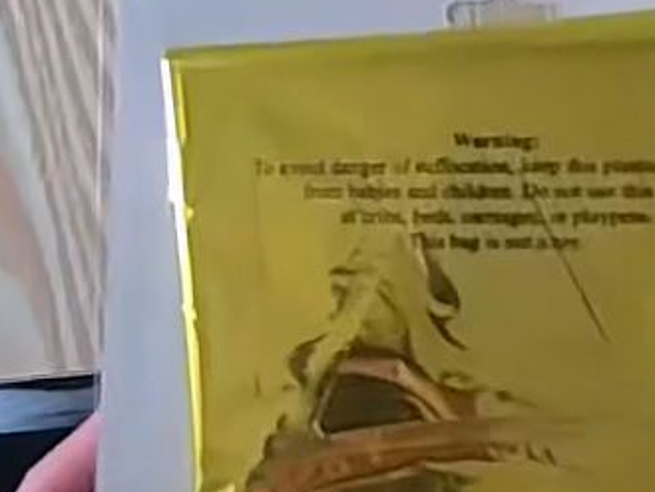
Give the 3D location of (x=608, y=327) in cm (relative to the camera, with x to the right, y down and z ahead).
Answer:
(6.7, 2.0, 28.8)

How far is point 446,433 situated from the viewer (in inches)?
11.50

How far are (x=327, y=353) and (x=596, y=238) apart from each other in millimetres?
70

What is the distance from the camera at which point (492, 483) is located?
0.29 m

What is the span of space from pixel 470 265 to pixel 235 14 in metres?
0.09

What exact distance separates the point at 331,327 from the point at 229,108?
6.0 cm

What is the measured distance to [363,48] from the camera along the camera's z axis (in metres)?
0.30

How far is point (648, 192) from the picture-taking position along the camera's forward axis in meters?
0.29

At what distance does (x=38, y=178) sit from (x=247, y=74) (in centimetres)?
6.1

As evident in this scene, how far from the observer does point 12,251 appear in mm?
301

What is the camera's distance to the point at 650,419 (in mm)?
289

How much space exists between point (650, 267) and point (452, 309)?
47 mm

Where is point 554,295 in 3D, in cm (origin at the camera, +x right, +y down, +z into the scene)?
(5.4, 1.3, 28.8)

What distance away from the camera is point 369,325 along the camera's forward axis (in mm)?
286

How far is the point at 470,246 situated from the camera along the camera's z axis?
0.942ft

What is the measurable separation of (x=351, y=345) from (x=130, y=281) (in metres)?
0.06

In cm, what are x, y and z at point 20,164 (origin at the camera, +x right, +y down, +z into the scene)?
(-8.1, -2.1, 30.1)

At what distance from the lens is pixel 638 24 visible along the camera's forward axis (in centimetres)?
29.4
